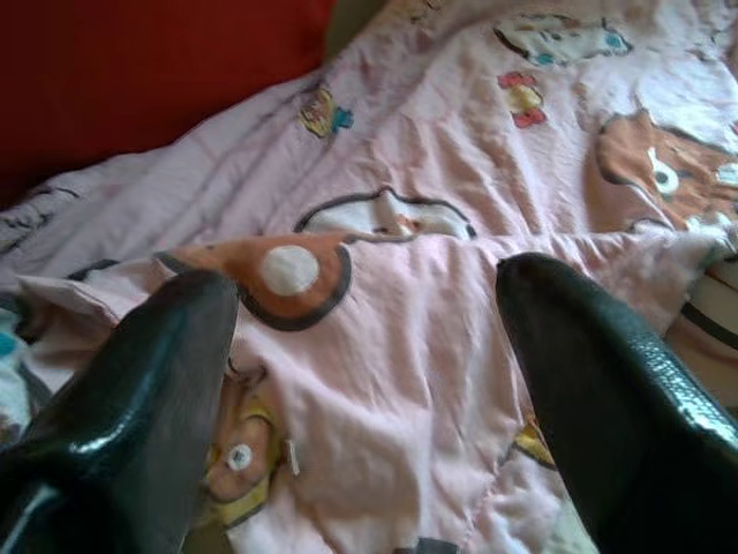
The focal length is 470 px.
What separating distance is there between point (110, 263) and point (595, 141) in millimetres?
529

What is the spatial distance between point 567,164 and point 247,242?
379 millimetres

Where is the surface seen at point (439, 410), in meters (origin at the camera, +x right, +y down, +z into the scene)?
(0.052, 0.092, 0.311)

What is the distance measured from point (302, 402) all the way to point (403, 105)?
43.1cm

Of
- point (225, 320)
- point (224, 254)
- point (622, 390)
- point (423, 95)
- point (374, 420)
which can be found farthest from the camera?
point (423, 95)

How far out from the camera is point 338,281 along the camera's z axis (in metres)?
0.331

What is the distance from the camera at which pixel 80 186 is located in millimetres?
414

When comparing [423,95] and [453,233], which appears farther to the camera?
[423,95]

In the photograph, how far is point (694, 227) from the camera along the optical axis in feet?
1.500

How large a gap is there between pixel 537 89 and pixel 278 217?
0.417m

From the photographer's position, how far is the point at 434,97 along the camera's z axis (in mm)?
602

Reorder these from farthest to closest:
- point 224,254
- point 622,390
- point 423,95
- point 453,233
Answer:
point 423,95, point 453,233, point 224,254, point 622,390

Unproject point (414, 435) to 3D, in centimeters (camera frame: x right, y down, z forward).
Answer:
(3.2, 10.1, 28.7)

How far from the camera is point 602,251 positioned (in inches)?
14.25

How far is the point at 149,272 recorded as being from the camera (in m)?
0.339

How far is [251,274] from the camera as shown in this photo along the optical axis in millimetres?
339

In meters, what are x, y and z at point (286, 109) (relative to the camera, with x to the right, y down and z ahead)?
(-0.094, -0.201, 0.566)

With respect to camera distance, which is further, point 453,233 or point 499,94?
point 499,94

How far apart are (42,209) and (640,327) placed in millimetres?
444

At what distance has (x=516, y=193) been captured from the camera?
487 mm

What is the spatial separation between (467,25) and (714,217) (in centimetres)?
47.4

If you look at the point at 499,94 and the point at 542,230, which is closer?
the point at 542,230

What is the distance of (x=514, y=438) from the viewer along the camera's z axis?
12.48 inches
